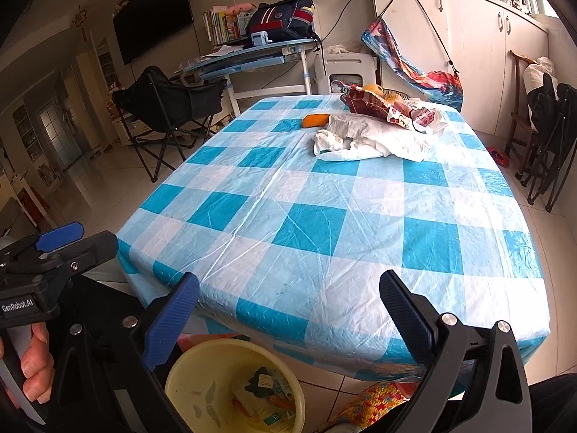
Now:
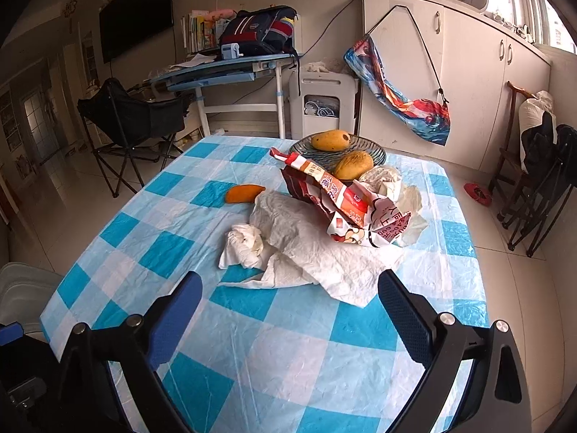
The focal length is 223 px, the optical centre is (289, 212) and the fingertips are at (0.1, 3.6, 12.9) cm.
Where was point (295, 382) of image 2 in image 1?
[391, 204]
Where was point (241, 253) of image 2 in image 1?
[329, 141]
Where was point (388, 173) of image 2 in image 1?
[415, 102]
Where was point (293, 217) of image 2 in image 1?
[362, 119]
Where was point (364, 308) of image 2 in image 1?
[420, 165]
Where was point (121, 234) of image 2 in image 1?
[210, 157]
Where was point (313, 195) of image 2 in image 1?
[373, 102]
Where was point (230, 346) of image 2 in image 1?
[337, 191]
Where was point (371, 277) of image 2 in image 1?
[419, 146]
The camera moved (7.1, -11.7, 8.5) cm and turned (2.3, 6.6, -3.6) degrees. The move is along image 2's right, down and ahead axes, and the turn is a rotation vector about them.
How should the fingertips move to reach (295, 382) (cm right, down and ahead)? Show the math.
In image 1: (391, 204)
Lens distortion: too large to triangulate
Depth ≈ 12.6 cm
Right of the camera ≈ 0.4 cm
Down from the camera ≈ 12.2 cm
Offset = (right, down, depth) - fingertips = (0.4, 12.2, 12.6) - (0.1, 3.6, 12.9) = (0.3, 8.6, -0.3) cm
Between the fingers? no
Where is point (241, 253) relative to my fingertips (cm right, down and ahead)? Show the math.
In image 1: (329, 141)
Lens distortion: small
Corrected for the turn = (329, 141) rotated by (-2.3, -6.6, 3.6) degrees = (307, 153)
Parallax in y = 153 - 253 = -100 px
Pixels from centre = 153 - 212 = -59 px
Depth = (focal length · move down - pixels from centre · move ahead) / parallax = (223 · (-11.7) - (-59) · 8.5) / (-100) = (-2609.1 - (-501.5)) / (-100) = -2107.6 / (-100) = 21.1 cm
Right of the camera ≈ -4.7 cm
Down from the camera ≈ 4.0 cm
Offset = (right, down, depth) - fingertips = (-4.7, 4.0, 21.1) - (0.1, 3.6, 12.9) = (-4.8, 0.4, 8.2) cm
Between the fingers? no
